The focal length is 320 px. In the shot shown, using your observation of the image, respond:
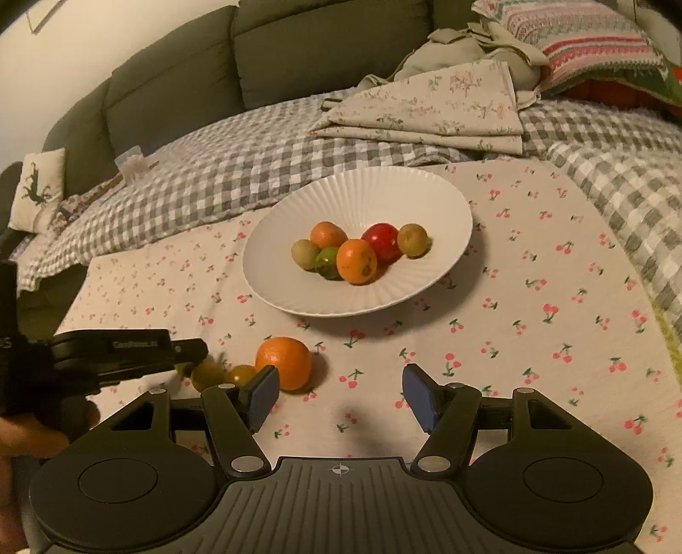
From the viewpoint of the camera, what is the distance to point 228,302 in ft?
1.031

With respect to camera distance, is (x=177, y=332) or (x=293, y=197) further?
(x=293, y=197)

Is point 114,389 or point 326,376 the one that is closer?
point 326,376

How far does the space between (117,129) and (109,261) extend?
784mm

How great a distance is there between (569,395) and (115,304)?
1.767ft

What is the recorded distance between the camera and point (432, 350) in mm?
220

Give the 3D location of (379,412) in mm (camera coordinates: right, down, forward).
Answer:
(25, 77, 199)

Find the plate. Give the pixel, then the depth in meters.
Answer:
(298, 293), 0.262 meters

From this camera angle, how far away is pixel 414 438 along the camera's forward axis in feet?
0.591

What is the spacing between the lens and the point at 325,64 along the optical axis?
0.687 meters

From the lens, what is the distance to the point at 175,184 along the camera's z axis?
466 millimetres

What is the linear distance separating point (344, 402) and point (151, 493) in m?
0.176

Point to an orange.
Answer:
(284, 362)

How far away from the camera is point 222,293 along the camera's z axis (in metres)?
0.327

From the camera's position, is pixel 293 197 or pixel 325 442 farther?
pixel 293 197

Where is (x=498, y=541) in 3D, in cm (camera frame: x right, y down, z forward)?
(2.4, 3.9, 3.4)

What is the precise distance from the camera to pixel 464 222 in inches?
9.70

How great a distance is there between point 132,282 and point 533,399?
50.8 centimetres

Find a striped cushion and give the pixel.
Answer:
[584, 38]

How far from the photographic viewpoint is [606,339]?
0.167 meters
